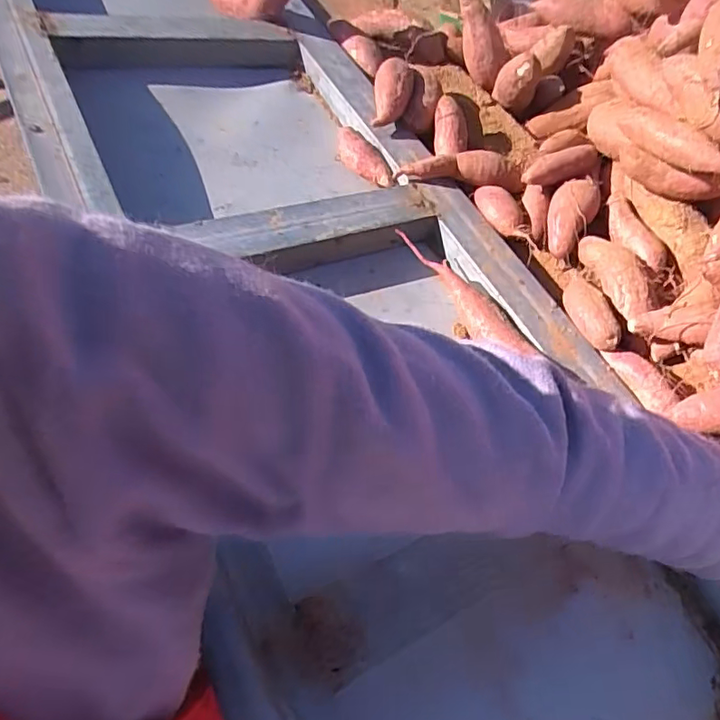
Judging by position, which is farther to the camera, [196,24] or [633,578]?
[196,24]

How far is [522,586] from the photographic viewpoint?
389mm

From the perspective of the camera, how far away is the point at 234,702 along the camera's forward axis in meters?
0.312

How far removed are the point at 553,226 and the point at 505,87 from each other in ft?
0.833

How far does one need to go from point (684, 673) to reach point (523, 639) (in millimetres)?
133

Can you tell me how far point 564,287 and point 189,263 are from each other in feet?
1.575

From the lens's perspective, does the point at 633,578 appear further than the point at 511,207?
No

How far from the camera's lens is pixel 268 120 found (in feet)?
2.303

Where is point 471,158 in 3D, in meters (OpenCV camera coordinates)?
(0.130, -0.228, 0.611)

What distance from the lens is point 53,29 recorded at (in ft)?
2.177

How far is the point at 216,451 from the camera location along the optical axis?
175mm

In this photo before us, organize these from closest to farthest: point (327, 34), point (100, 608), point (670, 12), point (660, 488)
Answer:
point (100, 608) → point (660, 488) → point (670, 12) → point (327, 34)

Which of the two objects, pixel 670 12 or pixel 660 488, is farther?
pixel 670 12

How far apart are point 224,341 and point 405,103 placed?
0.573 meters

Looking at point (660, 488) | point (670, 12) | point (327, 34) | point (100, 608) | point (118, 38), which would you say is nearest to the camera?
point (100, 608)

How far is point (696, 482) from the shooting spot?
0.246 meters

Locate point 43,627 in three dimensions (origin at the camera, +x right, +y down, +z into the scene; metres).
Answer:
(-0.097, 0.083, 0.186)

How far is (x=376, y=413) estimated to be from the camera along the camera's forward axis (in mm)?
201

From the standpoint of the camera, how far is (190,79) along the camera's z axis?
0.700m

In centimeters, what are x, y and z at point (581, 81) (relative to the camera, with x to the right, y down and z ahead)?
(31.7, -39.4, 74.0)

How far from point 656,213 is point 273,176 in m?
0.434

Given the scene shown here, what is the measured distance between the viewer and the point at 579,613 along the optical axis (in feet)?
1.284

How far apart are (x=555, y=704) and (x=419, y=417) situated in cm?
28.3
